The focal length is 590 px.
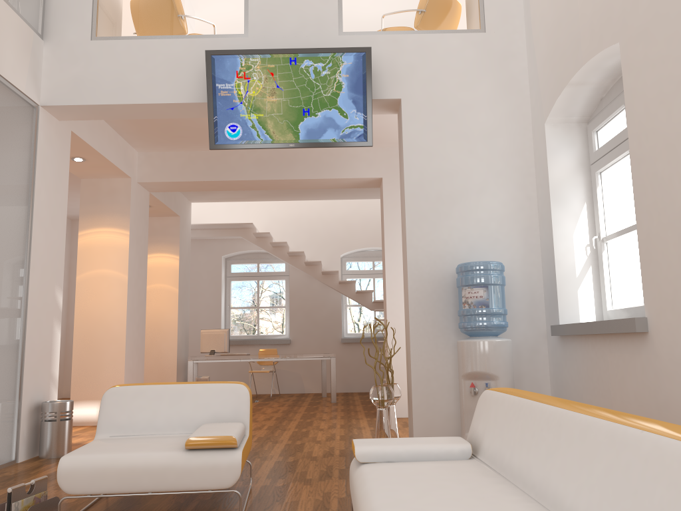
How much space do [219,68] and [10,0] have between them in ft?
5.66

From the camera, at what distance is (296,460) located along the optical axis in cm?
457

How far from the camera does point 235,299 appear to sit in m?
13.4

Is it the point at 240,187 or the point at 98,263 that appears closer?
the point at 98,263

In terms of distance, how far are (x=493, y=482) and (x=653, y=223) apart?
1.79 metres

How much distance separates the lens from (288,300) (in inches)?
457

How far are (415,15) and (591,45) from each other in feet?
6.15

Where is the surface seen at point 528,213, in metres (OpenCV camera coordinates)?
(1.59, -0.35, 4.98)

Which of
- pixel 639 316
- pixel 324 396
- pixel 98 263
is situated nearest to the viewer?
pixel 639 316

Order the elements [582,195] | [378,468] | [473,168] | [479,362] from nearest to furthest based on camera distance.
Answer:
[378,468] → [479,362] → [582,195] → [473,168]

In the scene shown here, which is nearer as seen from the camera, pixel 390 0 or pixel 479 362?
pixel 479 362

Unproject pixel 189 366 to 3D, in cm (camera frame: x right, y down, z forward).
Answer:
(-225, 165, 881)

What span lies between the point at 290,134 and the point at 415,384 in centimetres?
232

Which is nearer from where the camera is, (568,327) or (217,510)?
(217,510)

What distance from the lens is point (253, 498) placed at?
3450mm

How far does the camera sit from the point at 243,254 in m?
11.8

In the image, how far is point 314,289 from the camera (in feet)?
37.1

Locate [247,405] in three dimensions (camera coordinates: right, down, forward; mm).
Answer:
(-576, 932, 3664)

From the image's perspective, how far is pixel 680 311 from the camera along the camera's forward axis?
2.92 metres

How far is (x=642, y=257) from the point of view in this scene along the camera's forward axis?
10.7ft

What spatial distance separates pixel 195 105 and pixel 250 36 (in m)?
0.78

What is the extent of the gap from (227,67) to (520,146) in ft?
8.47

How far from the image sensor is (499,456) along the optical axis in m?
2.39
